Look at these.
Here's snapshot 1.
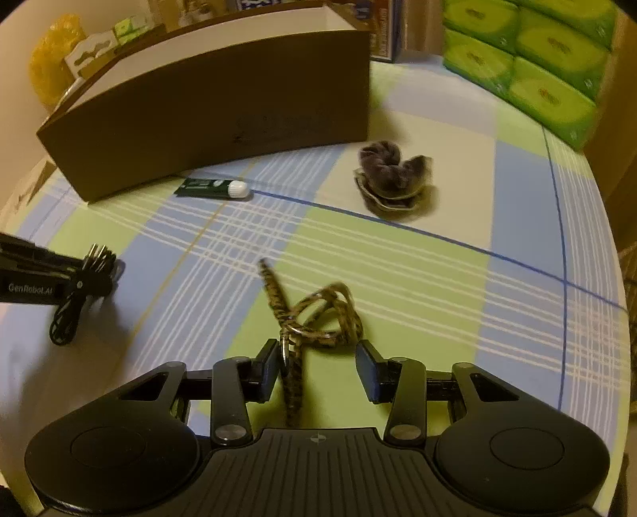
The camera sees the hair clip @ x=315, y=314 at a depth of 180 mm.
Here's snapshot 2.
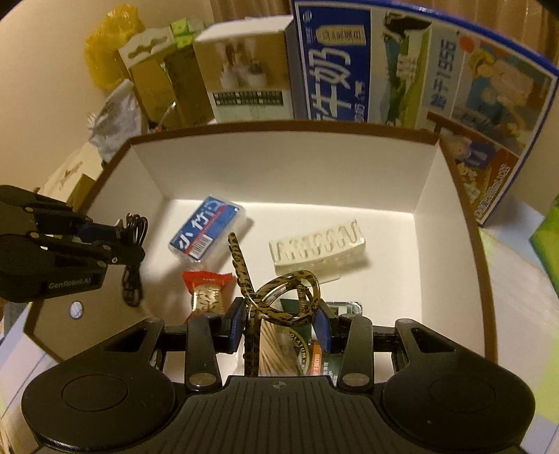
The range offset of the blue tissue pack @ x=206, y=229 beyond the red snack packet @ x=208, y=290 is 36 mm.
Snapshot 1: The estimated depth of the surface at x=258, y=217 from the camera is 233 mm.
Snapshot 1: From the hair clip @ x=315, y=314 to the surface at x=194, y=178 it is 190 mm.
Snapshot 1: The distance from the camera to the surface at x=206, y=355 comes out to 176 mm.
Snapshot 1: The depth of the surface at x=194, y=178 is 266 mm.
